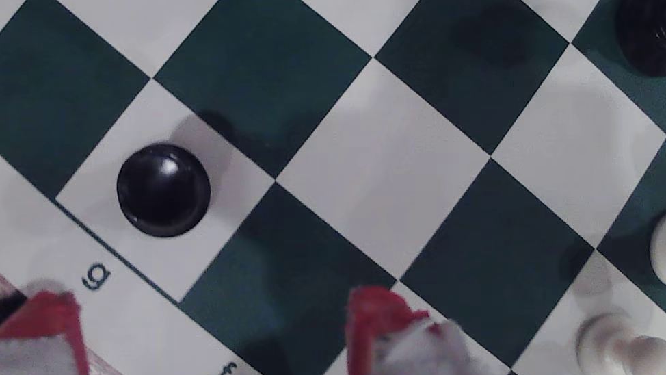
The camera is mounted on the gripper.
Q1. Give me the depth of the spot at column 576, row 18. [centimetres] Just the number.
A1. 20.7

Q2. What distance is the spot at column 465, row 216 from the camera at? [centimetres] Just the number.
A2. 20.2

Q3. Tell me how far into the scene the spot at column 387, row 210 sits, measured from the camera. [centimetres] Just the number.
A3. 20.0

Q4. Please tell me the depth of the spot at column 478, row 5 as seen from the camera. [centimetres] Just the number.
A4. 20.4

Q5. Give me the range from the camera to the spot at column 656, row 234. [centimetres] Just the number.
A5. 20.6

Q6. What depth does the camera see the spot at column 587, row 136 at? [centimetres] Just the number.
A6. 20.6

Q7. Depth of the spot at column 656, row 220 from the viewer? [centimetres] Just the number.
A7. 20.8

